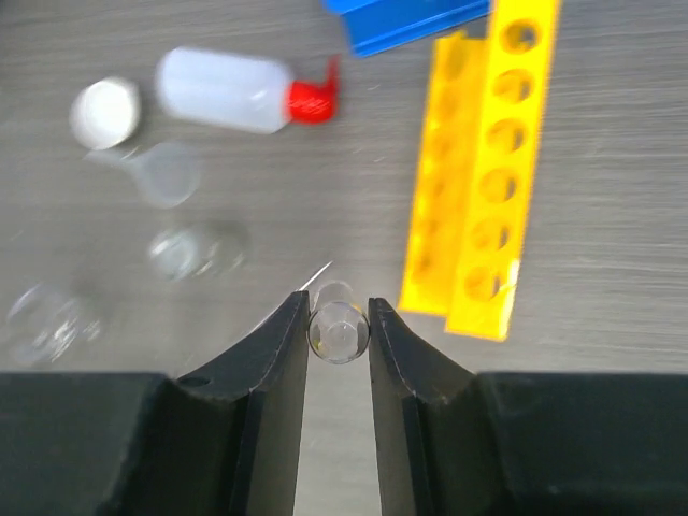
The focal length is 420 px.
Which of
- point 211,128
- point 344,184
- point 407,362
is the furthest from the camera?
point 211,128

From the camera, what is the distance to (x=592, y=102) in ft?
1.118

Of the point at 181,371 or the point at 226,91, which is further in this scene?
the point at 181,371

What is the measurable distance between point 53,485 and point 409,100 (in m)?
0.381

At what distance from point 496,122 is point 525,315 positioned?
0.169 metres

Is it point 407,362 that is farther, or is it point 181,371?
point 181,371

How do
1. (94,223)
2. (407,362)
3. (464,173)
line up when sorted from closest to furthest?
(407,362) → (464,173) → (94,223)

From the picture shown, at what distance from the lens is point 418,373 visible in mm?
80

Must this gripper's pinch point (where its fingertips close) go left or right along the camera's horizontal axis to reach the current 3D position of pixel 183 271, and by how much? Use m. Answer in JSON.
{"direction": "left", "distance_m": 0.121}

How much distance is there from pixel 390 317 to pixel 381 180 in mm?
271

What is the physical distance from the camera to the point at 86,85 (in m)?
0.432

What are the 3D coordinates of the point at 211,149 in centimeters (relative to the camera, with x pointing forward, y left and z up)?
(40.6, 13.0, 10.4)

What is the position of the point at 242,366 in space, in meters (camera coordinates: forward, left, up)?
(0.084, 0.021, -0.022)

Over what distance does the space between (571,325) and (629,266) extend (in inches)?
2.58

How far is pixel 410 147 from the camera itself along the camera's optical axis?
14.55 inches

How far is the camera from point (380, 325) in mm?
113

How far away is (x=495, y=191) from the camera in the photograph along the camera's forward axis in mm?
272

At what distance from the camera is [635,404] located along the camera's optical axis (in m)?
0.032

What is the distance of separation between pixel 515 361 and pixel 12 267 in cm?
52.1

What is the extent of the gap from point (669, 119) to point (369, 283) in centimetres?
27.4

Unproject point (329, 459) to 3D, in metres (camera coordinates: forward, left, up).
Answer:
(0.387, 0.015, -0.186)

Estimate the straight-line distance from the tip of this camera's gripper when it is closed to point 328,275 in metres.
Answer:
0.236

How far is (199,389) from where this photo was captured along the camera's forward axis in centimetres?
6.9

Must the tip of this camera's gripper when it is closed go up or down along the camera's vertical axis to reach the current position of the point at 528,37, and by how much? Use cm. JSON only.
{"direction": "up", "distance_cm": 16.1}

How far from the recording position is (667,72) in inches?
13.01

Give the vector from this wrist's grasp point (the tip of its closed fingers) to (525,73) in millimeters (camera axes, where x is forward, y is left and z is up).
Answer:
(117, -117, 135)

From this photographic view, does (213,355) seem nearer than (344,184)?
No
